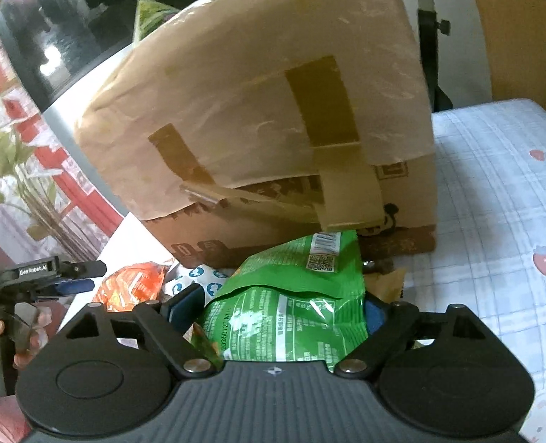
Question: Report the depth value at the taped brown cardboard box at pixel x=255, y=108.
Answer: Approx. 14.0 cm

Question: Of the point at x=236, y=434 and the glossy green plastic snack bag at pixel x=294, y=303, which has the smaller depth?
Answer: The point at x=236, y=434

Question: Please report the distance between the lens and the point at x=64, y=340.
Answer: Approx. 5.2 cm

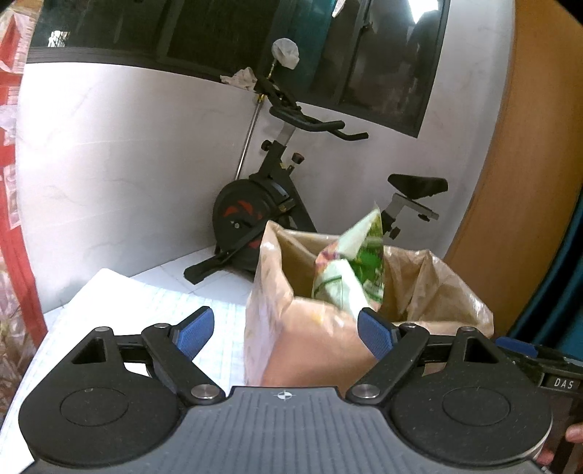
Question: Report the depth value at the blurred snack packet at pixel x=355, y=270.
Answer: Approx. 27.9 cm

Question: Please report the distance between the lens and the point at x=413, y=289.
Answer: Approx. 43.8 cm

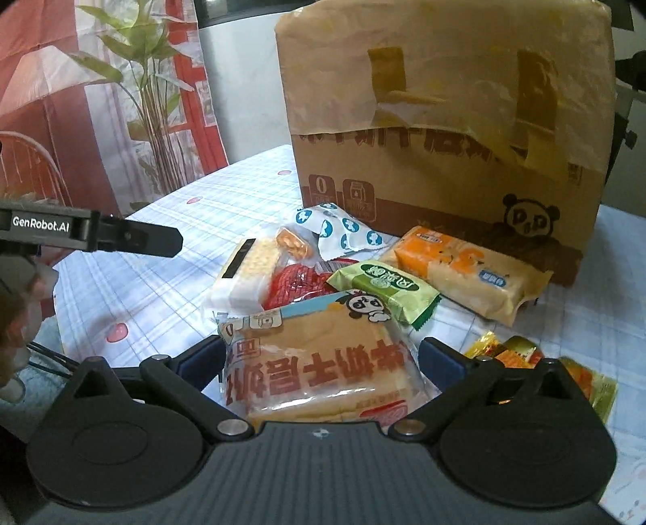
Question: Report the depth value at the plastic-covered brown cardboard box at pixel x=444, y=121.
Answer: Approx. 18.4 cm

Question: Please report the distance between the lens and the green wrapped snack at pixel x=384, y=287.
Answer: Approx. 19.1 cm

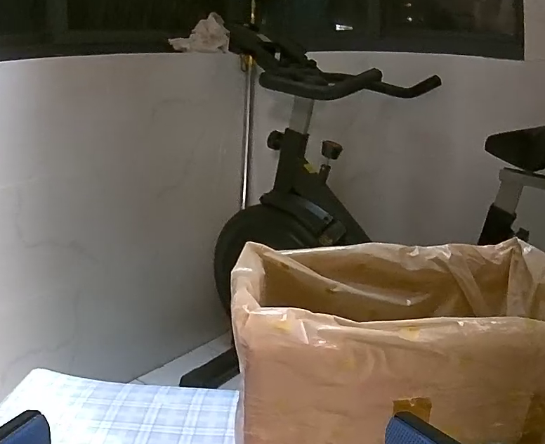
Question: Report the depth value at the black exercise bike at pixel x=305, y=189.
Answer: Approx. 140.3 cm

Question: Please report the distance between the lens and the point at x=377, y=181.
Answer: Approx. 156.5 cm

